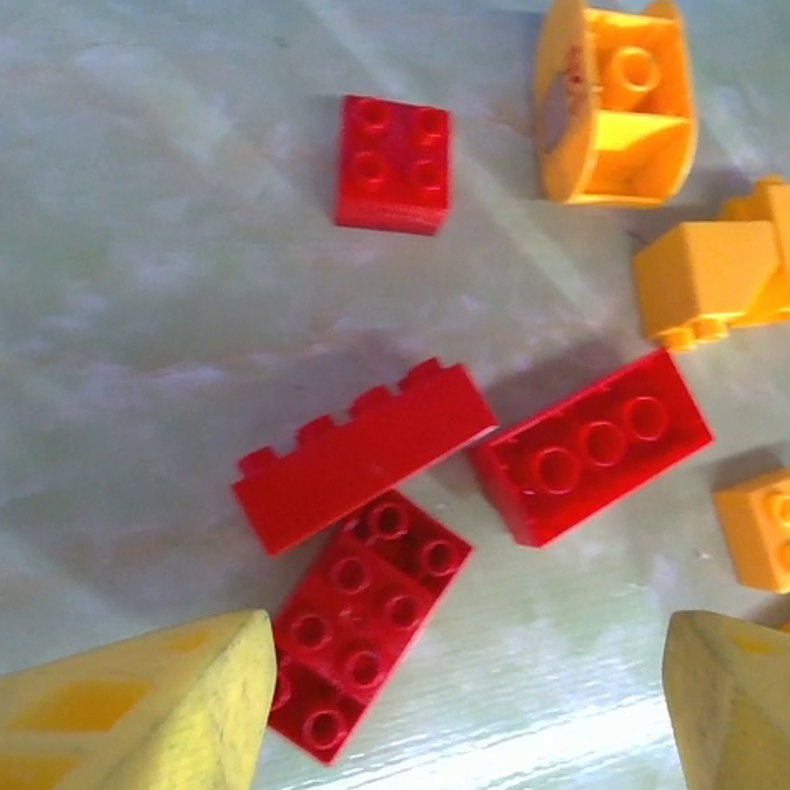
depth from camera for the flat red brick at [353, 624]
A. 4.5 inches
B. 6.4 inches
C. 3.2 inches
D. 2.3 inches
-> B
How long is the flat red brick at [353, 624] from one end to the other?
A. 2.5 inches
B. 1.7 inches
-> A
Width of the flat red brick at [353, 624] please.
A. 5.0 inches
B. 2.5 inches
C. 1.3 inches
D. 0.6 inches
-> C
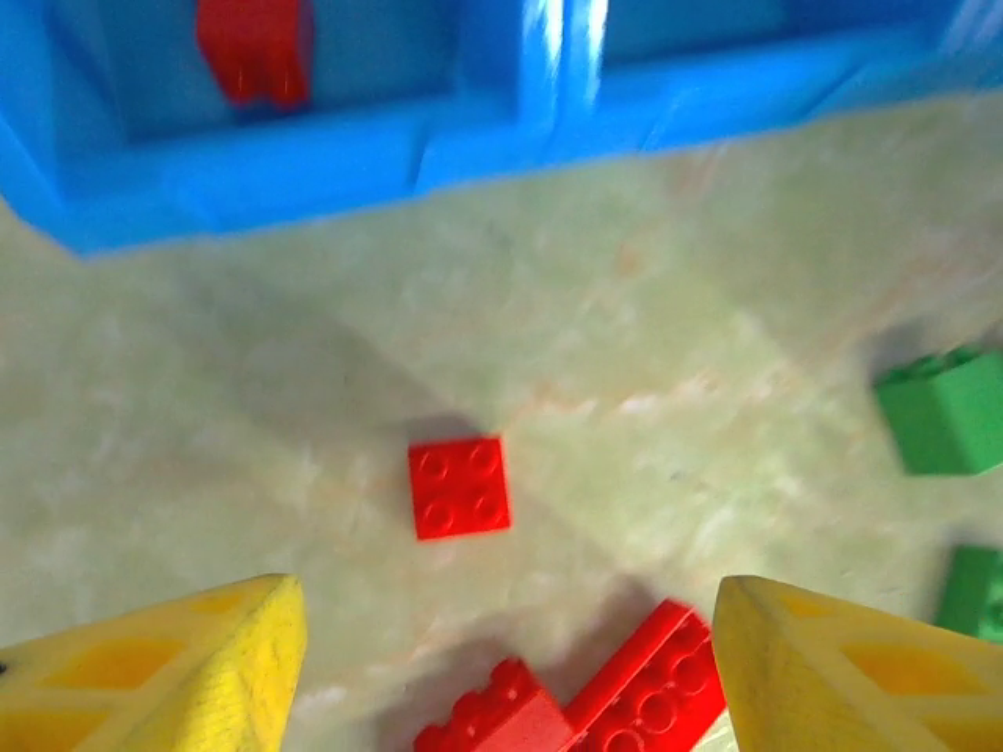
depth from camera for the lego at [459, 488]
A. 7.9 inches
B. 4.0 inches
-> A
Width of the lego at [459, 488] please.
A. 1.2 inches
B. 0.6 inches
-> A
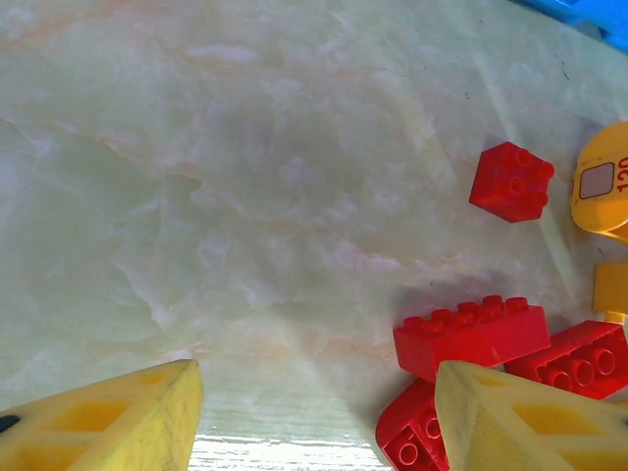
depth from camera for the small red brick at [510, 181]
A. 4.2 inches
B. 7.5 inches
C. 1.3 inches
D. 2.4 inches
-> B
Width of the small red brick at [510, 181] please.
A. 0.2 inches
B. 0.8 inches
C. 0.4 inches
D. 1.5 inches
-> D
